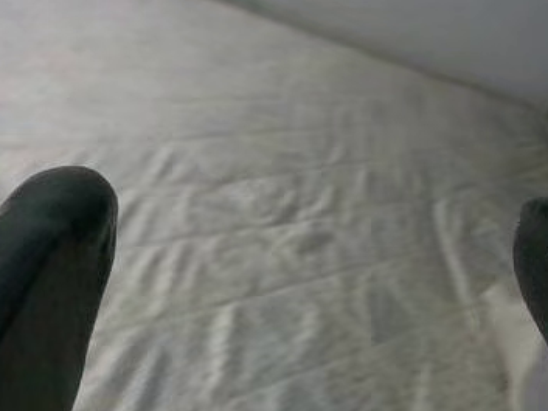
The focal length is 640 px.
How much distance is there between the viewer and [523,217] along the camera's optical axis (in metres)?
0.102

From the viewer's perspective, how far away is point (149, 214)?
69.6 centimetres

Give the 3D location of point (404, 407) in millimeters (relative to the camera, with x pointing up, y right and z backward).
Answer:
(-185, 120, -591)

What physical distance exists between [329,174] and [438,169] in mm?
212

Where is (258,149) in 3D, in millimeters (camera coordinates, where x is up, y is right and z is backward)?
(78, -21, -874)

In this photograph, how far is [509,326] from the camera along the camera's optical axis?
66.3cm

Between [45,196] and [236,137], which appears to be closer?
[45,196]

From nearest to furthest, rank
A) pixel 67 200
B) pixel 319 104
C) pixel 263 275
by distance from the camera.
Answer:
pixel 67 200
pixel 263 275
pixel 319 104

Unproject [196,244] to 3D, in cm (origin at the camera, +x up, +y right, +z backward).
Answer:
(-4.1, -8.2, -67.9)

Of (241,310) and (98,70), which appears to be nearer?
(241,310)

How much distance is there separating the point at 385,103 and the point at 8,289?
111.1 centimetres

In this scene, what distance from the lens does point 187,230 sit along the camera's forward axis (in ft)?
2.275

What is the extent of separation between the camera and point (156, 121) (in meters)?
0.849

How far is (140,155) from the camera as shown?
77.6 centimetres

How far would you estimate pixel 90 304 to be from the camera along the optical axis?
0.092 metres

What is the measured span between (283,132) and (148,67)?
238 millimetres

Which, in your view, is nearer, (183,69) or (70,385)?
(70,385)

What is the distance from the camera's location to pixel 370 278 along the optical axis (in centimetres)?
72.5

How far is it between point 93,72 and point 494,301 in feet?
2.043

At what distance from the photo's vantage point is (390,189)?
35.23 inches

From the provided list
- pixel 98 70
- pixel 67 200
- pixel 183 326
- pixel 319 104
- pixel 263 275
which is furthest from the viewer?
pixel 319 104

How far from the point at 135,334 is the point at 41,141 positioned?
0.299 metres

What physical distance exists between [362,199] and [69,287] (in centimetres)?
78.6
